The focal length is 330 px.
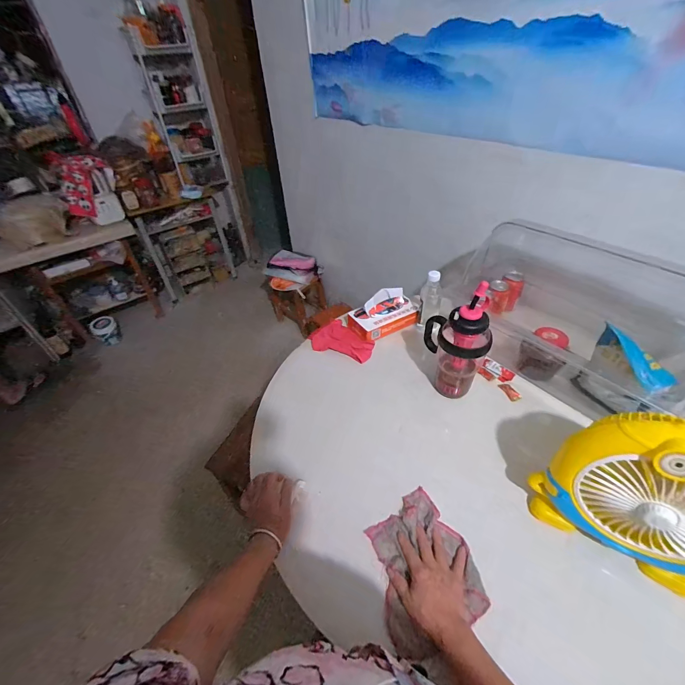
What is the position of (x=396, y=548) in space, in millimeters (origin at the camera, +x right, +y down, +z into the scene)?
(93, 355, 562)

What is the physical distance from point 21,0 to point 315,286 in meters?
2.007

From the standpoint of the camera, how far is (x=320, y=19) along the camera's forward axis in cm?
114.7

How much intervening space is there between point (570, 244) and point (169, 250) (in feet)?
7.770

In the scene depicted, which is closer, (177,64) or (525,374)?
(525,374)

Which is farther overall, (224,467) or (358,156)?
(358,156)

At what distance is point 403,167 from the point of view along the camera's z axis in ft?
5.052

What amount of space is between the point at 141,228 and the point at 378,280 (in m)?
1.591

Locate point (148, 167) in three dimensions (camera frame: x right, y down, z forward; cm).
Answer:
(-118.9, -107.2, 200.1)

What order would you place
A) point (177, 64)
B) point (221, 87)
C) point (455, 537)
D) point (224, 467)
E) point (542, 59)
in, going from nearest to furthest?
1. point (455, 537)
2. point (542, 59)
3. point (224, 467)
4. point (177, 64)
5. point (221, 87)

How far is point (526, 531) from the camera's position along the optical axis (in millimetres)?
569

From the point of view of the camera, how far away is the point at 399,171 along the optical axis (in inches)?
61.23

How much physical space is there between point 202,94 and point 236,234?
3.048 ft

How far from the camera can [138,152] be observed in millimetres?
1927

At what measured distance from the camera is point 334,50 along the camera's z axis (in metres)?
1.156

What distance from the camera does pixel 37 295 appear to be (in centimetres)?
201.4

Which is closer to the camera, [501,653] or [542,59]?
[501,653]

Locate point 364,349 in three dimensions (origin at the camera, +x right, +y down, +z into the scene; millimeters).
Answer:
(61, 20, 911)

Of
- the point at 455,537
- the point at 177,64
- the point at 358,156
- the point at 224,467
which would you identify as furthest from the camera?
the point at 177,64

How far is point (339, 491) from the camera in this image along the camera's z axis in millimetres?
644

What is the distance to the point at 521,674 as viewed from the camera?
17.66 inches

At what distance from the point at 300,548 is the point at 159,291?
237.2 centimetres

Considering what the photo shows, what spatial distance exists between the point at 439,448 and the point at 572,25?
0.955 meters
